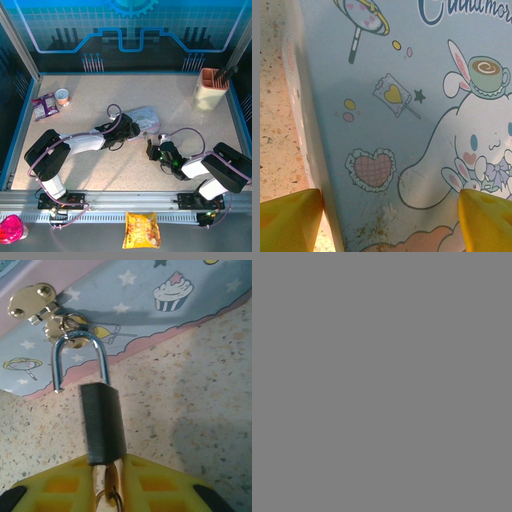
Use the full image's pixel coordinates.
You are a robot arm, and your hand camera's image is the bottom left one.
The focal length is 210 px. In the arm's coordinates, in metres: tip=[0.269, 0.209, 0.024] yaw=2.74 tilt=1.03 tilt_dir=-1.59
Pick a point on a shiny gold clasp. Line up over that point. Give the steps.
Shiny gold clasp: pixel (33, 301)
Spot straight below the gripper: (108, 464)
Gap right in the image ≈ -0.003 m
Gap up in the image ≈ 0.059 m
Image right, in the arm's axes = (cos(yaw), sin(yaw)) = (cos(2.74), sin(2.74)) = (-0.920, 0.391)
Image up, in the arm's axes = (-sin(yaw), cos(yaw)) = (-0.391, -0.920)
Move = gap right * image right + gap up * image up = -0.003 * (-0.920, 0.391) + 0.059 * (-0.391, -0.920) = (-0.020, -0.055) m
Target = tip + move = (0.269, 0.209) + (-0.020, -0.055) = (0.249, 0.154) m
Distance to move = sqrt((-0.020)^2 + (-0.055)^2) = 0.059 m
Lined up before the move (within 0.02 m)? 0.059 >= 0.02, so no
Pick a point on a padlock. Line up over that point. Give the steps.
Padlock: pixel (102, 423)
Spot straight below the gripper: (108, 464)
Gap right in the image ≈ 0.014 m, after correcting for the viewing angle (in raw pixels, the point is left of the landing spot)
Gap up in the image ≈ 0.011 m
Image right, in the arm's axes = (cos(yaw), sin(yaw)) = (cos(2.74), sin(2.74)) = (-0.920, 0.391)
Image up, in the arm's axes = (-sin(yaw), cos(yaw)) = (-0.391, -0.920)
Move = gap right * image right + gap up * image up = 0.014 * (-0.920, 0.391) + 0.011 * (-0.391, -0.920) = (-0.017, -0.005) m
Target = tip + move = (0.269, 0.209) + (-0.017, -0.005) = (0.252, 0.204) m
Distance to move = sqrt((-0.017)^2 + (-0.005)^2) = 0.018 m
Lined up before the move (within 0.02 m)? 0.018 < 0.02, so yes
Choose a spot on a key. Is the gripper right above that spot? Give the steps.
Key: pixel (107, 483)
Spot straight below the gripper: (108, 464)
Gap right in the image ≈ -0.001 m
Gap up in the image ≈ -0.008 m
Image right, in the arm's axes = (cos(yaw), sin(yaw)) = (cos(2.74), sin(2.74)) = (-0.920, 0.391)
Image up, in the arm's axes = (-sin(yaw), cos(yaw)) = (-0.391, -0.920)
Move = gap right * image right + gap up * image up = -0.001 * (-0.920, 0.391) + (-0.008) * (-0.391, -0.920) = (0.004, 0.007) m
Target = tip + move = (0.269, 0.209) + (0.004, 0.007) = (0.273, 0.216) m
Distance to move = sqrt(0.004^2 + 0.007^2) = 0.008 m
Lined up (within 0.02 m)? 0.008 < 0.02, so yes
